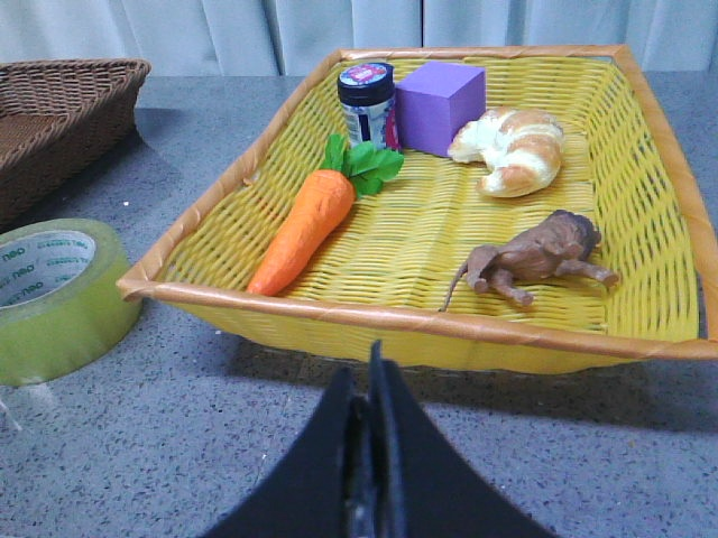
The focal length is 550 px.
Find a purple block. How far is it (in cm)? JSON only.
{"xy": [442, 95], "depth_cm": 45.9}
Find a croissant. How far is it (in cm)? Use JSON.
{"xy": [519, 142], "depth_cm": 42.8}
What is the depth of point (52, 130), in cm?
48.0
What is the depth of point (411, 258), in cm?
38.5
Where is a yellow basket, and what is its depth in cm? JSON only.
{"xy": [375, 283], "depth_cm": 36.6}
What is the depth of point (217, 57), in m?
0.757
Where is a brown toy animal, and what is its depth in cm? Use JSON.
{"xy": [552, 249], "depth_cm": 33.2}
